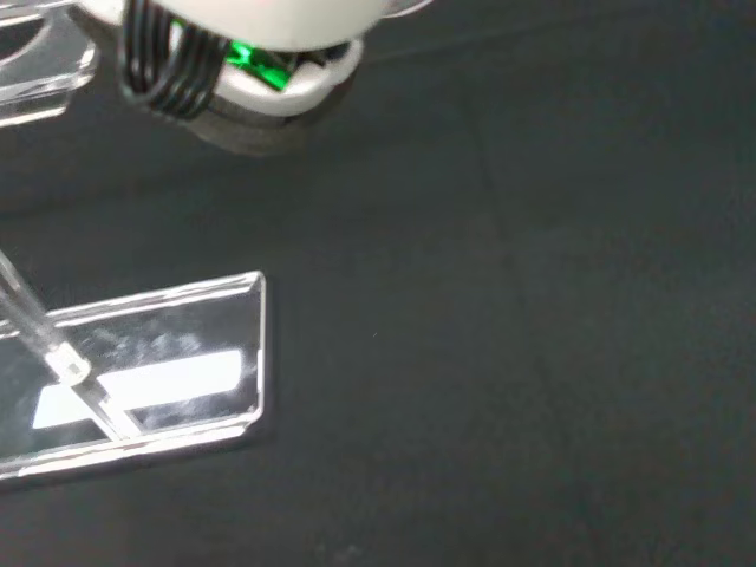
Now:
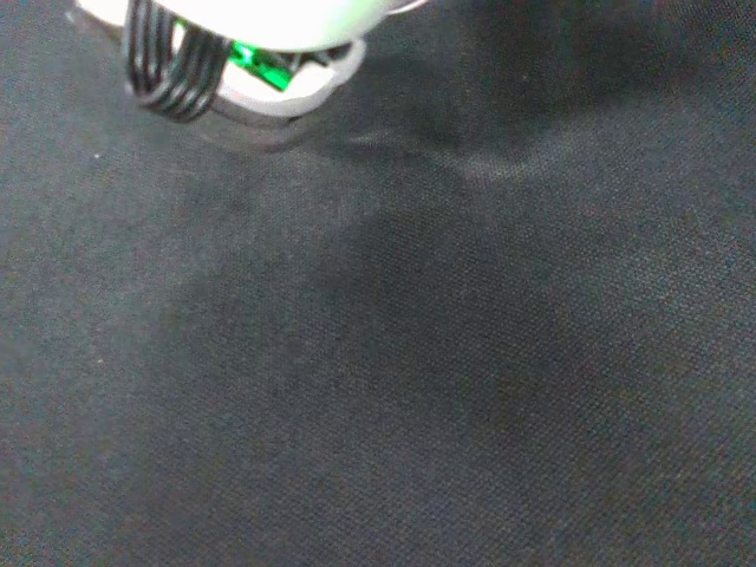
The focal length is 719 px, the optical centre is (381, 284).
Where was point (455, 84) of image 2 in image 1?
[530, 299]
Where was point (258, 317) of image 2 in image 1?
[459, 395]
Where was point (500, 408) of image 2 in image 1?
[563, 427]
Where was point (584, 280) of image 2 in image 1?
[591, 379]
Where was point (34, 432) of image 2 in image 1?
[372, 442]
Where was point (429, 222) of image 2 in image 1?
[526, 357]
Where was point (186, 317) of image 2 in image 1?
[428, 396]
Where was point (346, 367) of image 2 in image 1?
[499, 414]
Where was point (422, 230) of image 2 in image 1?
[524, 360]
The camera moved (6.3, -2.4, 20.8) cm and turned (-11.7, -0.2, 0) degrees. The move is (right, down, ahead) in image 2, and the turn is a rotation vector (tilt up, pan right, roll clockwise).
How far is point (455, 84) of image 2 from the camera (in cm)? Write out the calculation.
In image 1: (530, 299)
Lens distortion: small
Without the rotation = (530, 299) rotated by (11.7, 0.2, 0) degrees = (535, 151)
Disparity in x = 535 - 455 = 80 px
Pixels from centre = 535 - 381 = 154 px
Depth = (focal length × move right - pixels from centre × move ahead) / disparity = (719 × 6.3 - 154 × 20.8) / 80 = (4529.7 - 3203.2) / 80 = 1326.5 / 80 = 16.6 cm
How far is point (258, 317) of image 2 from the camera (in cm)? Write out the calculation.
In image 1: (459, 395)
Lens distortion: small
Without the rotation = (459, 395) rotated by (11.7, 0.2, 0) degrees = (461, 247)
Disparity in x = 461 - 258 = 203 px
Pixels from centre = 461 - 381 = 80 px
Depth = (focal length × move right - pixels from centre × move ahead) / disparity = (719 × 6.3 - 80 × 20.8) / 203 = (4529.7 - 1664) / 203 = 2865.7 / 203 = 14.1 cm
